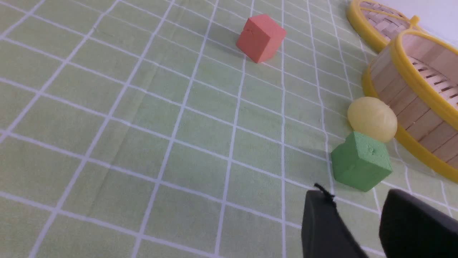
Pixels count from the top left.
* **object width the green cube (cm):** 5
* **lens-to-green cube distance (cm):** 27
